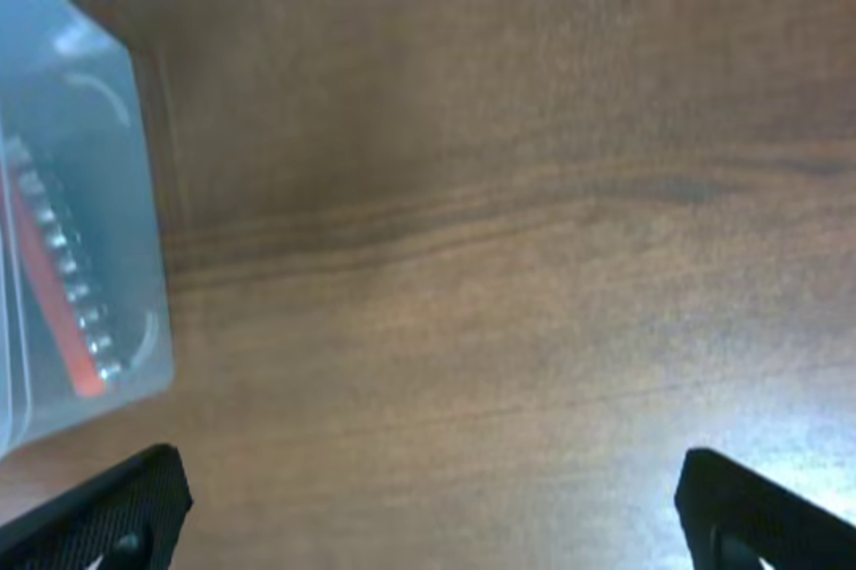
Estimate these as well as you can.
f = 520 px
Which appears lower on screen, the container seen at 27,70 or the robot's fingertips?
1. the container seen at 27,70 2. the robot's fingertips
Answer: 2.
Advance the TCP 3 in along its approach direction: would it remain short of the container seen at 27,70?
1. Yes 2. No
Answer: 1.
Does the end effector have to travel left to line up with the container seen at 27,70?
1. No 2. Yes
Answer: 2.
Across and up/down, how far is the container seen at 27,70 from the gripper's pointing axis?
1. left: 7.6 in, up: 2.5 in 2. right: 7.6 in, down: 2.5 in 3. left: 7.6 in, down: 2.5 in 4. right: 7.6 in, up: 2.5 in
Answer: 1.
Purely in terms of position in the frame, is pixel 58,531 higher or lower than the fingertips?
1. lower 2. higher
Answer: 1.
